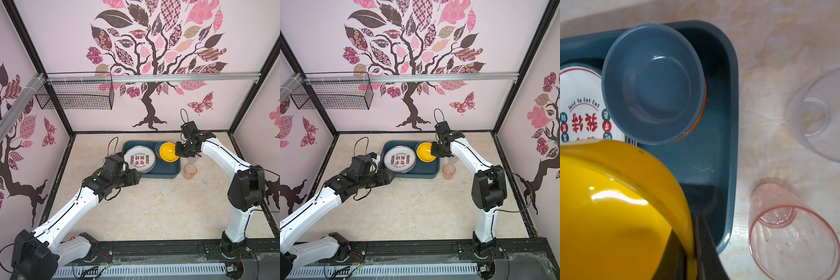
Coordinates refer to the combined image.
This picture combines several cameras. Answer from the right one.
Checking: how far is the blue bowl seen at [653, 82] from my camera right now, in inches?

roughly 7.5 inches

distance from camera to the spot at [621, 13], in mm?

roughly 247 millimeters

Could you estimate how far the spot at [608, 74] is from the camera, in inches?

roughly 6.4 inches

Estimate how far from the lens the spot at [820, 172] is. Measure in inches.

roughly 8.4 inches

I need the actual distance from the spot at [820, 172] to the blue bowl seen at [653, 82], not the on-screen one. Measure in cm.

roughly 23.7 centimeters

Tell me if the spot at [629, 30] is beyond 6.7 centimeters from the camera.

yep

